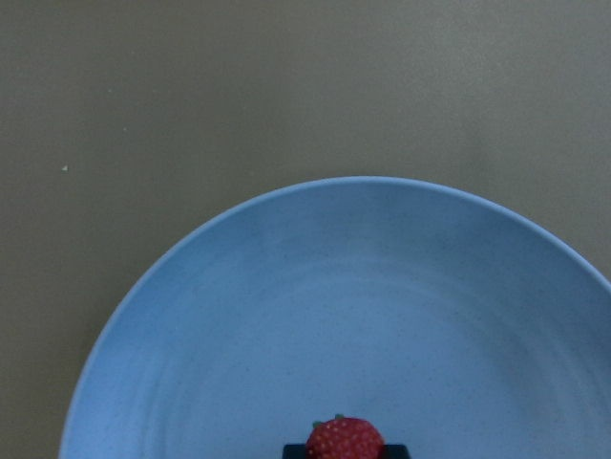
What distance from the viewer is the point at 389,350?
0.18m

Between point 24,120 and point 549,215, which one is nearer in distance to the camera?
point 549,215

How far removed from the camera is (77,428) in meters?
0.16

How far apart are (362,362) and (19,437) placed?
0.15m

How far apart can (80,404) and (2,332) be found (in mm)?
72

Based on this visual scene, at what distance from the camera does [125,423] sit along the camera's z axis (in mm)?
170

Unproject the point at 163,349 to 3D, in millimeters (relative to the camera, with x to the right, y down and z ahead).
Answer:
(-58, 49, 178)

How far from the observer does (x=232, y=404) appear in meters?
0.18

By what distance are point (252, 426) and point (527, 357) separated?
0.11 metres

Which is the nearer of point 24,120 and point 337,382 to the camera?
point 337,382

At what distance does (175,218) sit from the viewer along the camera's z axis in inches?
8.07

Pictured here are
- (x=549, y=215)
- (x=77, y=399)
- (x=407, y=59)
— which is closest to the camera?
(x=77, y=399)

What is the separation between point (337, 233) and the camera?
0.601 feet

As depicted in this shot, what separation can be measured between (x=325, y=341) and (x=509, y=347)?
0.240 feet

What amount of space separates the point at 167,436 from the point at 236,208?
0.10 metres

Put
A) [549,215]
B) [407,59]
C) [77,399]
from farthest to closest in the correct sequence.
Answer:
[407,59], [549,215], [77,399]

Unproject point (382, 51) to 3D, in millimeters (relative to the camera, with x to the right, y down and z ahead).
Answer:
(36, -85, 211)

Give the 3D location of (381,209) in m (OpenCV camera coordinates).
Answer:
(0.030, -0.007, 0.177)

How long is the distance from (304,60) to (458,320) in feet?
0.46

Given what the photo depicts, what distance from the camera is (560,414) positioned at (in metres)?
0.17

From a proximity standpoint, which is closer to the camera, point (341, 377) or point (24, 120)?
point (341, 377)

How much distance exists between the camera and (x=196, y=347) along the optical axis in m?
0.18

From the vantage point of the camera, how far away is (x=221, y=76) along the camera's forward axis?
8.54 inches
